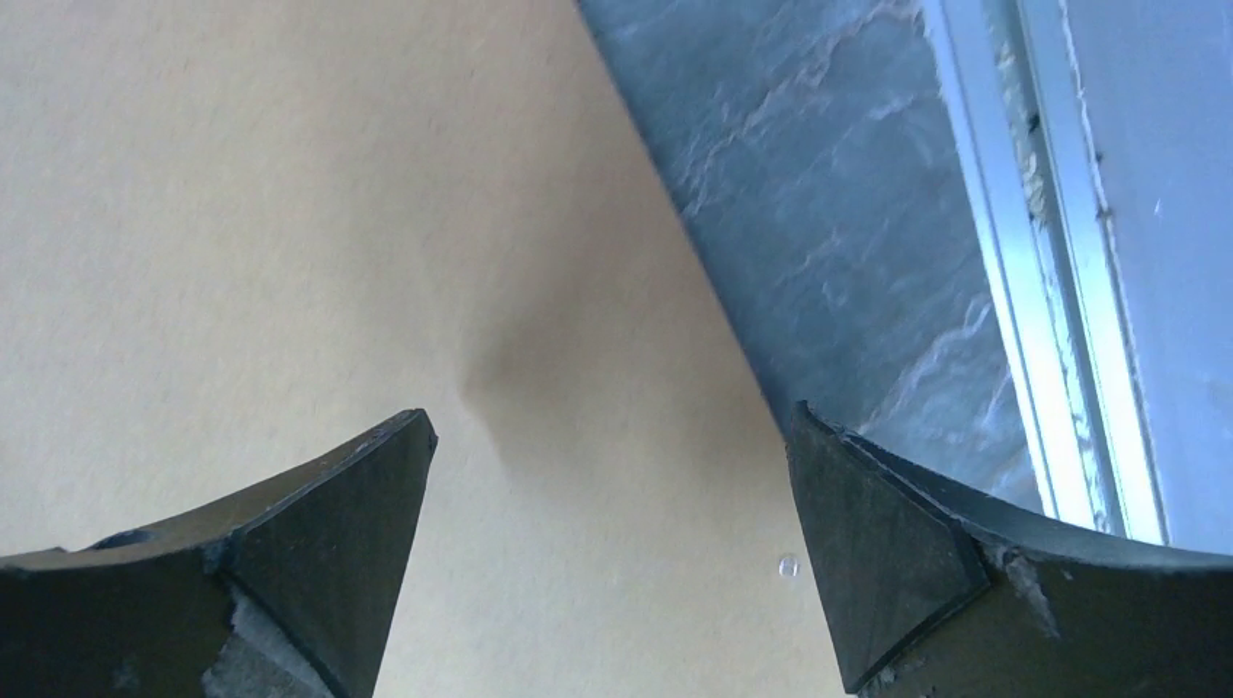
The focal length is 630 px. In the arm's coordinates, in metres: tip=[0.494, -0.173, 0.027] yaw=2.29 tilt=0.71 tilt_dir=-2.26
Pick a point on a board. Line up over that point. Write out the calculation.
Board: at (291, 218)
Going straight down, the gripper lands at: (616, 402)
Offset right in the picture ≈ -0.089 m
Offset up in the picture ≈ 0.049 m
Picture right, in the arm's axes = (cos(yaw), sin(yaw)) = (cos(2.29), sin(2.29)) = (-0.659, 0.752)
Picture up, in the arm's axes = (-sin(yaw), cos(yaw)) = (-0.752, -0.659)
Move = offset right * picture right + offset up * picture up = -0.089 * (-0.659, 0.752) + 0.049 * (-0.752, -0.659) = (0.022, -0.099) m
Goal = tip + move = (0.494, -0.173) + (0.022, -0.099) = (0.516, -0.272) m
Length of the move = sqrt(0.022^2 + (-0.099)^2) = 0.101 m
Lined up already (within 0.02 m)? 0.101 >= 0.02, so no
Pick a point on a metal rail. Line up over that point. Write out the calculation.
Metal rail: at (1018, 218)
Going straight down, the gripper lands at: (616, 402)
Offset right in the picture ≈ 0.093 m
Offset up in the picture ≈ 0.049 m
Picture right, in the arm's axes = (cos(yaw), sin(yaw)) = (cos(2.29), sin(2.29)) = (-0.659, 0.752)
Picture up, in the arm's axes = (-sin(yaw), cos(yaw)) = (-0.752, -0.659)
Move = offset right * picture right + offset up * picture up = 0.093 * (-0.659, 0.752) + 0.049 * (-0.752, -0.659) = (-0.098, 0.038) m
Goal = tip + move = (0.494, -0.173) + (-0.098, 0.038) = (0.396, -0.135) m
Length of the move = sqrt((-0.098)^2 + 0.038^2) = 0.105 m
Lined up already (within 0.02 m)? 0.105 >= 0.02, so no
